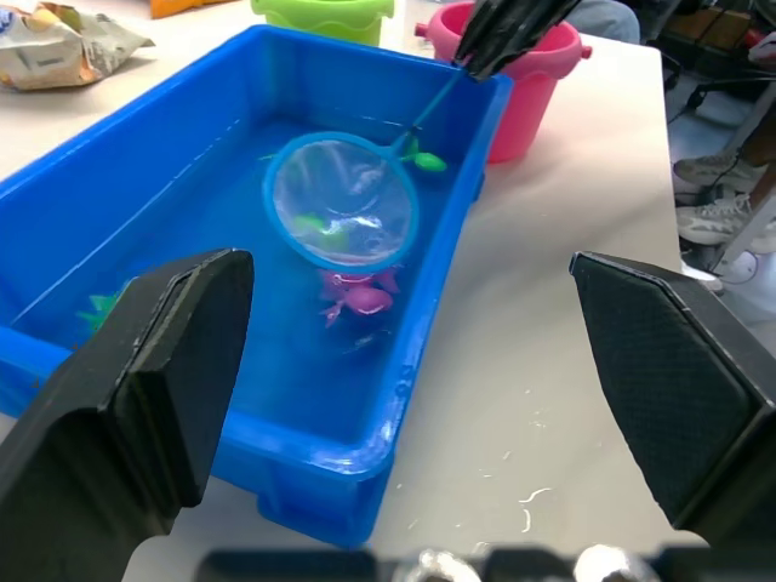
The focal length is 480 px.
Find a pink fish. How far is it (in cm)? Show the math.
Location: (365, 300)
Opposite edges: (321, 312), (388, 294)
Size in the image = sqrt((388 - 321)**2 + (312 - 294)**2) = 69 px
Real size ~ 3.2 cm
Distance from the camera = focal length * real size / size in the image = 480 * 3.2 / 69 = 22.3 cm
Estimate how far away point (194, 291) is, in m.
0.07
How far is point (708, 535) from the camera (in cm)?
6.3
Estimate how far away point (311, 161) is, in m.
0.21
